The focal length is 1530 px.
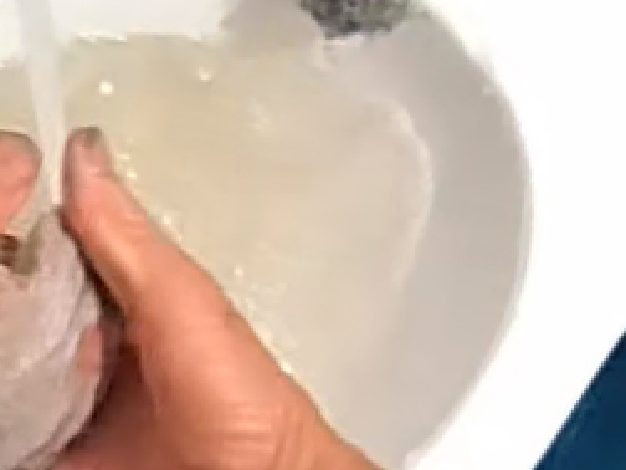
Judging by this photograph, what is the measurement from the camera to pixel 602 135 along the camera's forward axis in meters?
0.661

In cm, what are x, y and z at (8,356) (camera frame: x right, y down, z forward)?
(-7.8, 3.1, 38.9)

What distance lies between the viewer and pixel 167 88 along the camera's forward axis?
0.715 metres

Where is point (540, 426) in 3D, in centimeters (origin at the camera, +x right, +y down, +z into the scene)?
(8.8, 7.5, 61.4)

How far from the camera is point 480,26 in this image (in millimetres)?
680

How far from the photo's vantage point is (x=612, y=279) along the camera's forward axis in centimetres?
63.8

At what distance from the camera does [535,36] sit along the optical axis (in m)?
0.680

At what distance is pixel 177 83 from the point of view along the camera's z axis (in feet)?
2.346

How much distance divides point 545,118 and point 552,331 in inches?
3.78

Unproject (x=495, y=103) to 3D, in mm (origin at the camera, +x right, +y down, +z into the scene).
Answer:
(78, -57, 669)

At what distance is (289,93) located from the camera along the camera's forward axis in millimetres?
714

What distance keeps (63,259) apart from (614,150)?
1.019ft

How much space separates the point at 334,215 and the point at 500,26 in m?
0.115

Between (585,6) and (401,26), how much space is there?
3.19 inches

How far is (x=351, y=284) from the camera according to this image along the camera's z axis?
70.4 centimetres

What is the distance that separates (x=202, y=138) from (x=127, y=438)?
0.286 metres

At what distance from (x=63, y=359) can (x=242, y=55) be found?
1.071ft

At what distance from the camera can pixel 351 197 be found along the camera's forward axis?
713 mm
